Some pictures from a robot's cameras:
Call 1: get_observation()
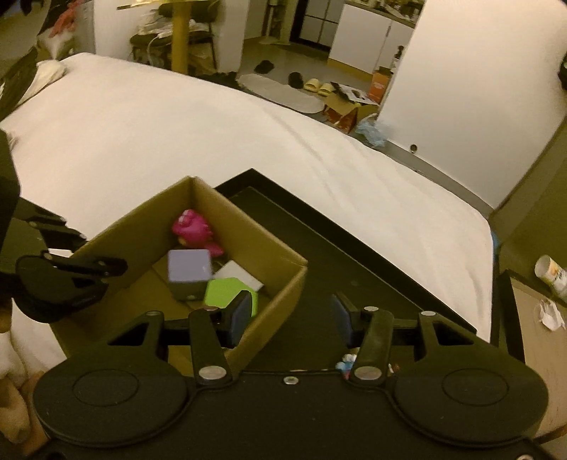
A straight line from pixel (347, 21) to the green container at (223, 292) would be 2684 millimetres long.
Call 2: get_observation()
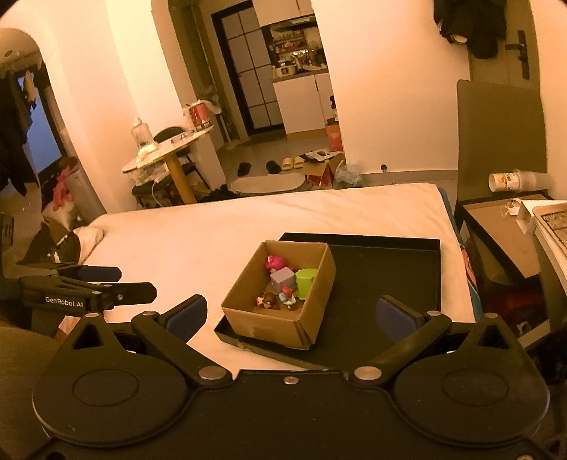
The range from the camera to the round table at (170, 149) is 1117 millimetres.
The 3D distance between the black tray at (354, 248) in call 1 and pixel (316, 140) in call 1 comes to 282 millimetres.
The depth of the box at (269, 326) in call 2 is 417 millimetres.
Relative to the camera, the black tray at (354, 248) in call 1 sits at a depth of 362 millimetres.
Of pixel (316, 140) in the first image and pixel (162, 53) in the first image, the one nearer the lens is pixel (316, 140) in the first image.
